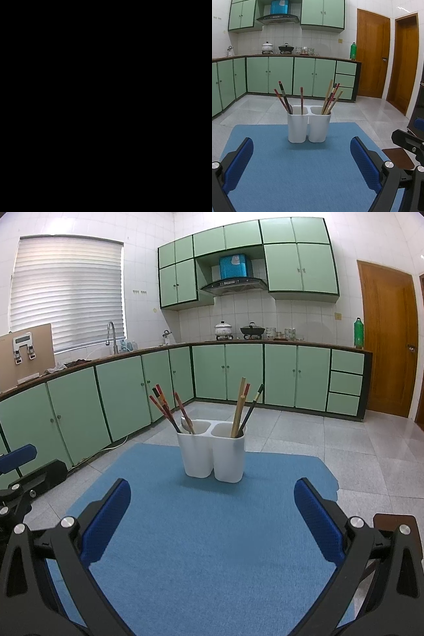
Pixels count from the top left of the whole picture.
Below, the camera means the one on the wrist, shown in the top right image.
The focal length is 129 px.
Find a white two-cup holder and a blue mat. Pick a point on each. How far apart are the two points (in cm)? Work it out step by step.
White two-cup holder: at (309, 125), depth ~ 43.5 cm
Blue mat: at (302, 179), depth ~ 30.2 cm
Difference in the image plane ~ 13.3 cm
Depth difference = 43.5 - 30.2 = 13.3 cm
Distance = sqrt(difference in the image plane**2 + depth difference**2) = sqrt(13.3**2 + 13.3**2) = 18.8 cm
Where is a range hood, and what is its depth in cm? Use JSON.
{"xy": [278, 19], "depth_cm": 202.0}
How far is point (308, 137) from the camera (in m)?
0.464
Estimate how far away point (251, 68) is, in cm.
224.5
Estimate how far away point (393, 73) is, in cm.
233.4
